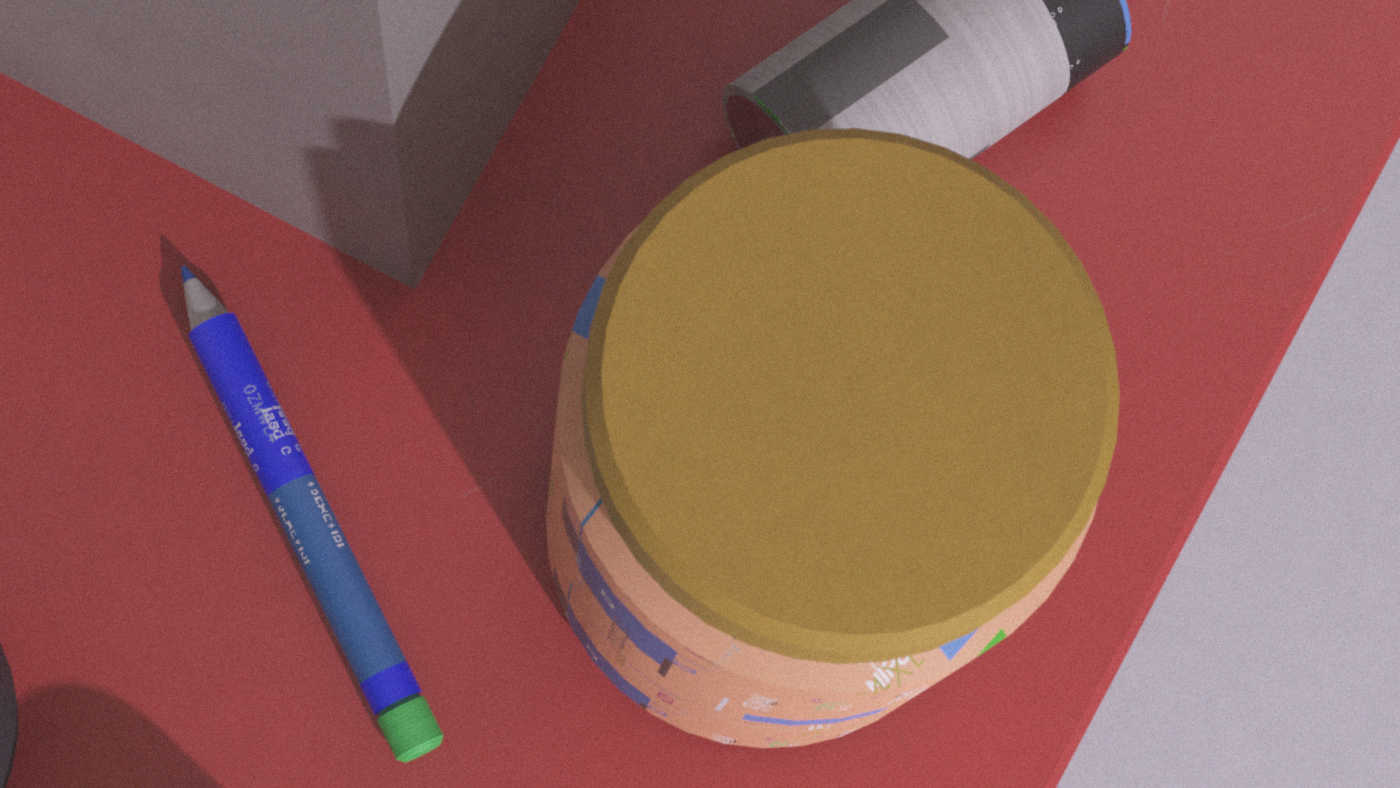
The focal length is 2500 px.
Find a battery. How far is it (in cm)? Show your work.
Pixel: (928, 69)
Endpoints: (735, 80), (1082, 80)
Size in the image = 1082 - 735 = 347 px
Actual size ≈ 5.8 cm
Depth = focal length · actual size / size in the image = 2500 · 5.8 / 347 = 41.8 cm
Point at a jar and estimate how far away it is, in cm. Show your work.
Pixel: (824, 435)
Endpoints: (668, 195), (964, 663)
Size in the image = √((964 - 668)² + (663 - 195)²) = 554 px
Actual size ≈ 7.0 cm
Depth = focal length · actual size / size in the image = 2500 · 7.0 / 554 = 31.6 cm
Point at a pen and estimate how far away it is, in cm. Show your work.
Pixel: (310, 525)
Endpoints: (183, 266), (423, 754)
Size in the image = √((423 - 183)² + (754 - 266)²) = 544 px
Actual size ≈ 8.9 cm
Depth = focal length · actual size / size in the image = 2500 · 8.9 / 544 = 40.9 cm
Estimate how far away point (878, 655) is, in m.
0.304
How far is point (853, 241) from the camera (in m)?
0.309
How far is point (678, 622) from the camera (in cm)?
31.6
